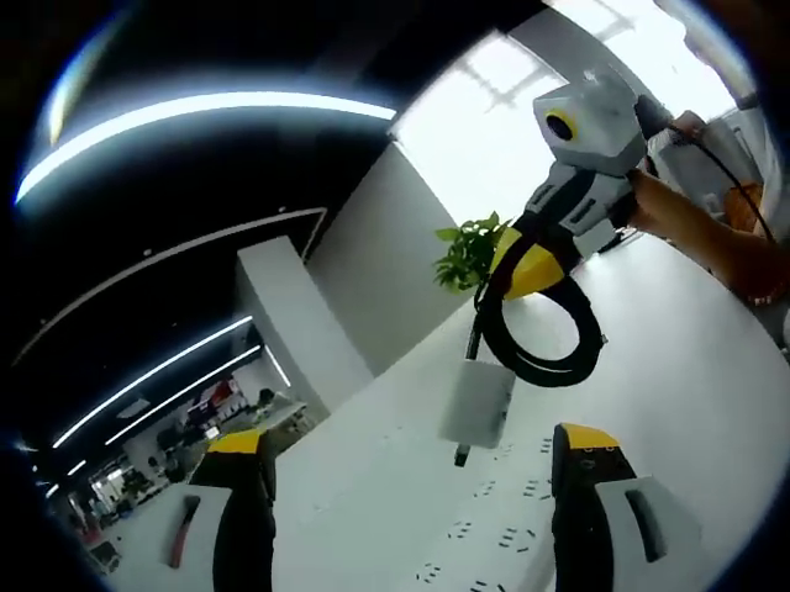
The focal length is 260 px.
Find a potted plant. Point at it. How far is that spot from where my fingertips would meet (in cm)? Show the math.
Where the fingertips would meet: pixel (403, 412), depth: about 12.4 cm
Potted plant: pixel (462, 258), depth: about 92.8 cm
Forward = object depth - fingertip depth = 92.8 - 12.4 = 80.4 cm
Right of the fingertips: about 19.9 cm
Down from the fingertips: about -24.5 cm
Straight-line distance = sqrt(forward^2 + right^2 + down^2) = sqrt(80.4^2 + 19.9^2 + (-24.5)^2) = 86.4 cm
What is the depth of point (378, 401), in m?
0.782
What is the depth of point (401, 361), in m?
1.190
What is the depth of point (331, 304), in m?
3.996
